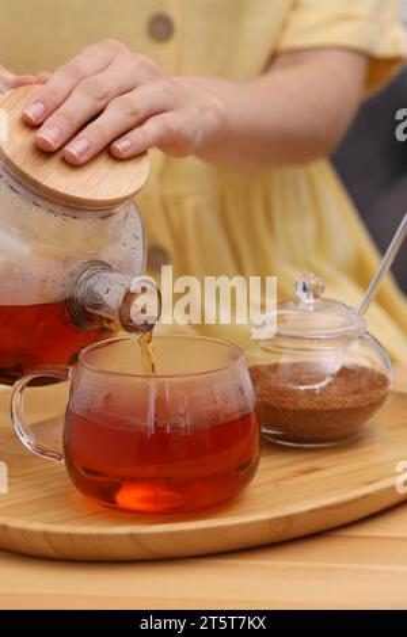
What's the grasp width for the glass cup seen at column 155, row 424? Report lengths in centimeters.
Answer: My estimate is 8.5 cm.
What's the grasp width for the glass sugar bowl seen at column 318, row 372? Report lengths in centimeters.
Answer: My estimate is 8.0 cm.
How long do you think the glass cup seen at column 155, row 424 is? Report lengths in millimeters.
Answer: Approximately 121 mm.
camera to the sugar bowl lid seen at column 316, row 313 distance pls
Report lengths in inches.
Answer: Around 36.5 in.
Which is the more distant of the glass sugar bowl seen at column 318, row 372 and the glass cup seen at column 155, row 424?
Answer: The glass sugar bowl sits farther back.
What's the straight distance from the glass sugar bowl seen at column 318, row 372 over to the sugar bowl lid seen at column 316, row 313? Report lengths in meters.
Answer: Looks like 0.036 m.
